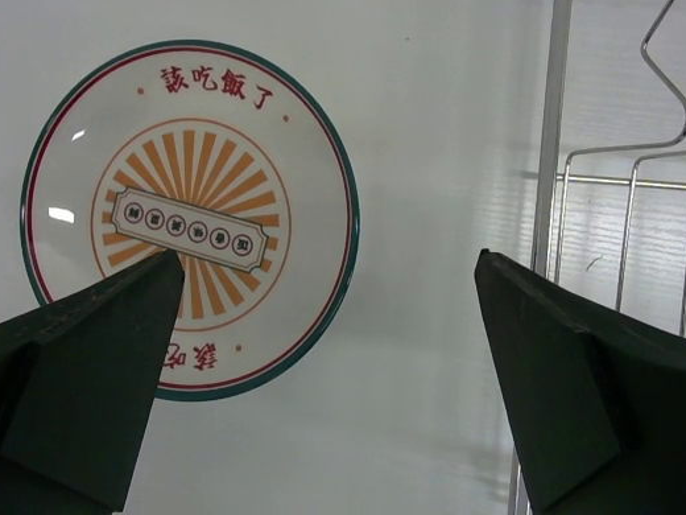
the plate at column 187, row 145 horizontal side vs hand: left
the plate distance along gripper axis: 5.4in
